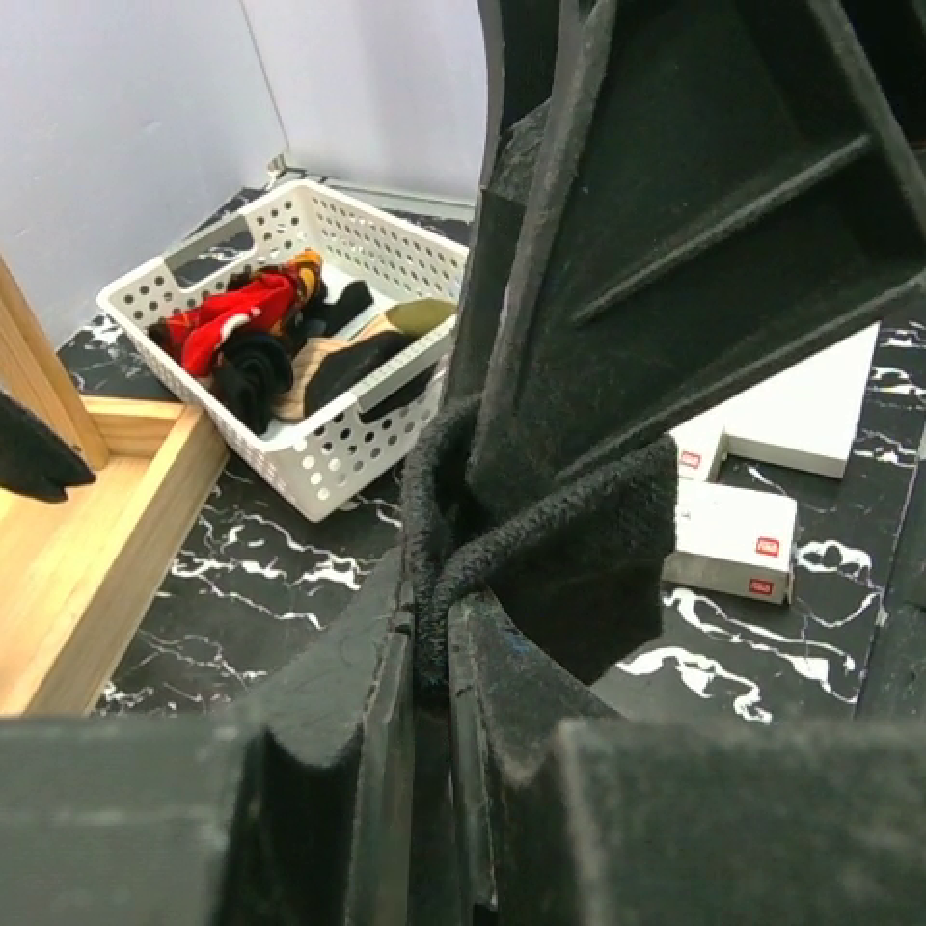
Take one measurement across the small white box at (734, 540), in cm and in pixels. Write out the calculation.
Physical span ≈ 6.0 cm
Opposite edges: (725, 591), (743, 491)
Apparent span = √((743 - 725)² + (591 - 491)²) = 102 px
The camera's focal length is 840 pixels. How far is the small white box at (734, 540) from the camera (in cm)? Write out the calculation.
Depth = focal length × physical span / apparent span = 840 × 6.0 / 102 = 49.4 cm
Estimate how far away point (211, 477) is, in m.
0.61
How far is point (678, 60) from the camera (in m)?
0.12
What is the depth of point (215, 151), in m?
0.89
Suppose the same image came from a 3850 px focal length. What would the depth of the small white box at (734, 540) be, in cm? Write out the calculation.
Depth = focal length × physical span / apparent span = 3850 × 6.0 / 102 = 226.5 cm
